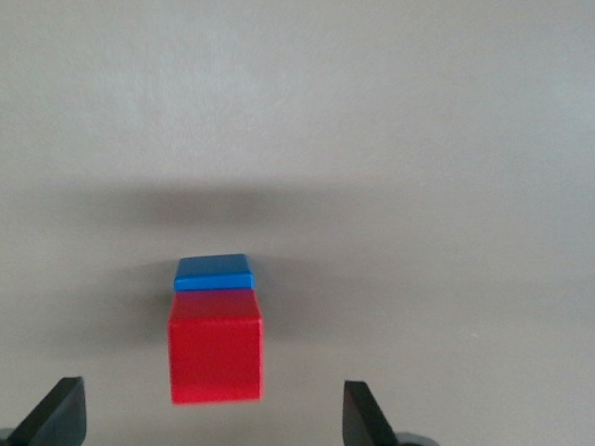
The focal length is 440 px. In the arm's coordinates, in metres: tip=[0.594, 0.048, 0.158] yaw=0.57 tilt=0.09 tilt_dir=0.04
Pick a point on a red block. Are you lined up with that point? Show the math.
Red block: at (215, 345)
Going straight down, the gripper lands at: (215, 325)
Gap right in the image ≈ -0.001 m
Gap up in the image ≈ -0.010 m
Image right, in the arm's axes = (cos(yaw), sin(yaw)) = (cos(0.57), sin(0.57)) = (0.842, 0.540)
Image up, in the arm's axes = (-sin(yaw), cos(yaw)) = (-0.540, 0.842)
Move = gap right × image right + gap up × image up = -0.001 × (0.842, 0.540) + (-0.010) × (-0.540, 0.842) = (0.005, -0.009) m
New position = tip + move = (0.594, 0.048) + (0.005, -0.009) = (0.599, 0.039) m
Distance to move = √(0.005² + (-0.009)²) = 0.010 m
Lined up (within 0.02 m)? 0.010 < 0.02, so yes
